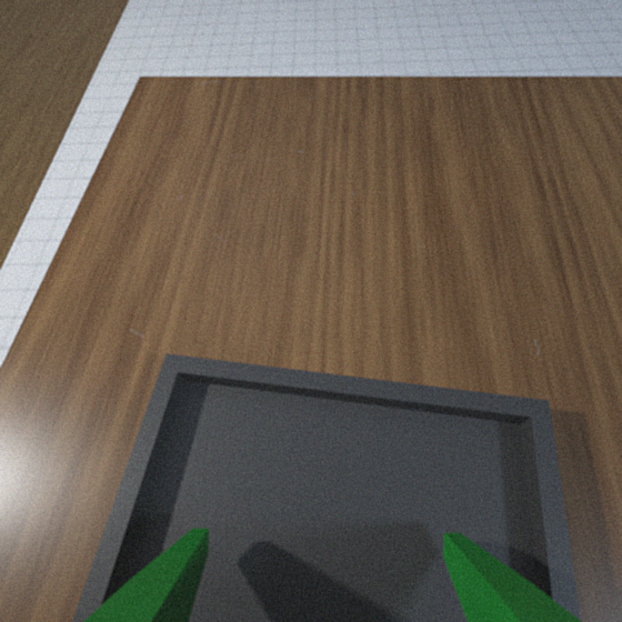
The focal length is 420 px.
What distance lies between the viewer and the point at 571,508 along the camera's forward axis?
0.159 m

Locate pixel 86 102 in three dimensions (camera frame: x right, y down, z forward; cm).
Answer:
(-16.6, -15.4, 30.8)

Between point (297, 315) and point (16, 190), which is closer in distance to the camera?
point (297, 315)

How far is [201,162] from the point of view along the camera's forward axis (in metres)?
0.267

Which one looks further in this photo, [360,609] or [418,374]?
[418,374]

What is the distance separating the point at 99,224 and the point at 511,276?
0.229m

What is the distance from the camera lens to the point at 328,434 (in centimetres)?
17.3

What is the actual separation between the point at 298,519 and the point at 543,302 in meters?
0.152

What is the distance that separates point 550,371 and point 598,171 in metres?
0.141

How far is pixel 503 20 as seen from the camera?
344 millimetres

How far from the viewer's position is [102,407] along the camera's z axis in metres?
0.186

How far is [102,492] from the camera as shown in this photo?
0.552ft

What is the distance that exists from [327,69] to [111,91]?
6.42 inches

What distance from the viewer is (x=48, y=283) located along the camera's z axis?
0.222 metres

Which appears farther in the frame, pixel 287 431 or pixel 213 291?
pixel 213 291

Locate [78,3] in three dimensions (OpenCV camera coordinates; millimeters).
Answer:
(-1102, -1455, 1980)

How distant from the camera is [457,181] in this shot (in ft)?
0.817
